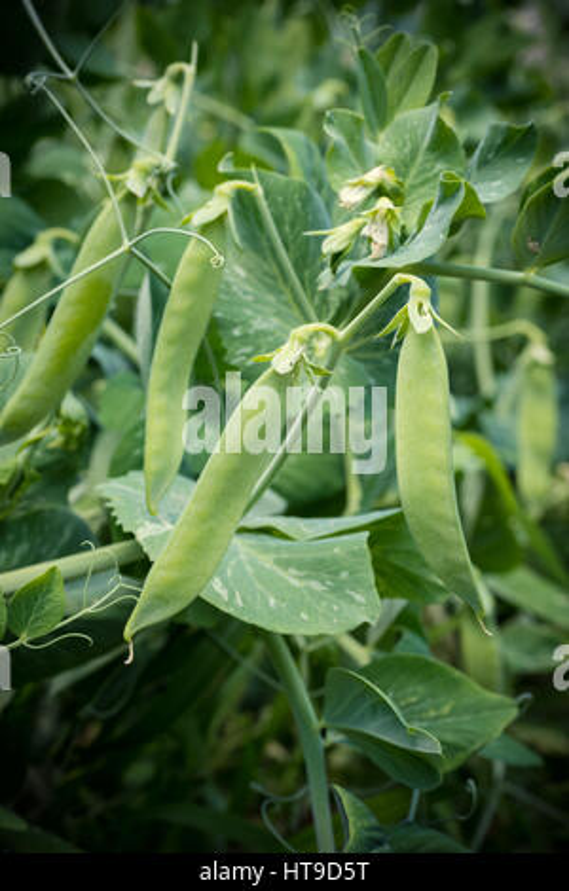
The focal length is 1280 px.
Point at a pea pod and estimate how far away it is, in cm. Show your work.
Location: (179, 359)
Opposite edges: (148, 507), (217, 218)
Size in pixels = sqrt((217 - 148)^2 + (507 - 218)^2) = 297 px
Actual size: about 7.4 cm
Distance from the camera = focal length * actual size / size in pixels = 1280 * 7.4 / 297 = 31.9 cm
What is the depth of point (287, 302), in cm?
36.8
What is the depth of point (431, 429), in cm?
29.4
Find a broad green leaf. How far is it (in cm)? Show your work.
Location: (270, 268)
Opposite edges: (245, 368), (291, 179)
Size in pixels = sqrt((291 - 245)^2 + (368 - 179)^2) = 195 px
Actual size: about 5.6 cm
Distance from the camera = focal length * actual size / size in pixels = 1280 * 5.6 / 195 = 36.8 cm
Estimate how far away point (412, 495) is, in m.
0.298
